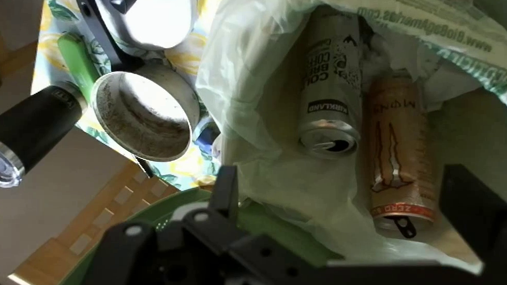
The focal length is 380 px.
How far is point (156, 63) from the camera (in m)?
0.559
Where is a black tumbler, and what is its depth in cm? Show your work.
Location: (2, 151)
Opposite edges: (10, 109), (42, 157)
Size in pixels = sqrt((42 - 10)**2 + (157 - 109)**2) = 58 px
Real size ~ 8.6 cm
Distance from the camera = focal length * real size / size in pixels = 380 * 8.6 / 58 = 56.3 cm
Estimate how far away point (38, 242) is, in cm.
128.8
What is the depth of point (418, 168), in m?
0.343
